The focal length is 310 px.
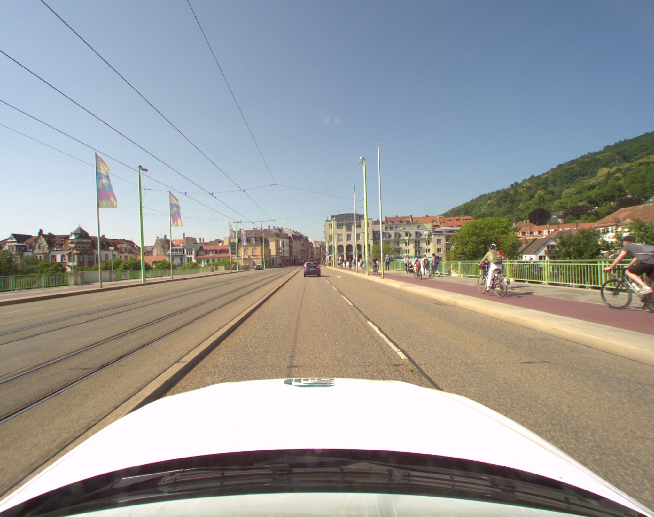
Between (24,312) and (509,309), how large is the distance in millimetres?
16289

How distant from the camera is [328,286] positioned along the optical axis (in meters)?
19.2

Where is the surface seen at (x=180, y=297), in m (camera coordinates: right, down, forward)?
(-6.51, 1.72, 13.24)

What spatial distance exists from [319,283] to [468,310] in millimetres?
13263

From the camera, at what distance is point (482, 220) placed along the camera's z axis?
66.1 m

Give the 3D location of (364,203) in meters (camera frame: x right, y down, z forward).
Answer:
(3.35, -5.00, 28.92)

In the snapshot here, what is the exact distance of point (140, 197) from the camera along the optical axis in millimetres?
27669

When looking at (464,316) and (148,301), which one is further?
(148,301)

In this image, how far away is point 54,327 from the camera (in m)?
7.33

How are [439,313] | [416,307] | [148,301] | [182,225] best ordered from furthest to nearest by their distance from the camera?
1. [182,225]
2. [148,301]
3. [416,307]
4. [439,313]

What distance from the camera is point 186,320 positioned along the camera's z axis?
7.80 metres

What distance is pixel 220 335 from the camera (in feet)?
19.6

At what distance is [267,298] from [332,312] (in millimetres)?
4442

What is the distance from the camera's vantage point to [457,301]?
34.0 ft

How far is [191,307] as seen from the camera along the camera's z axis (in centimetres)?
1009

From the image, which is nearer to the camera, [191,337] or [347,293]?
[191,337]

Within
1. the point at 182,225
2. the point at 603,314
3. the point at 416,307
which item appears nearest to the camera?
the point at 603,314

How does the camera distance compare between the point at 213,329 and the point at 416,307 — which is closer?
the point at 213,329

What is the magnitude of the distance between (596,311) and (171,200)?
36.2 meters

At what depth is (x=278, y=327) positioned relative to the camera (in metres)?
7.10

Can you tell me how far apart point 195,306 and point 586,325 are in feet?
34.2

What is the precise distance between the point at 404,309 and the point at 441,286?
5.82m

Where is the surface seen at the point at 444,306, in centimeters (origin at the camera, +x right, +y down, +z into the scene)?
(374, 153, 1033)
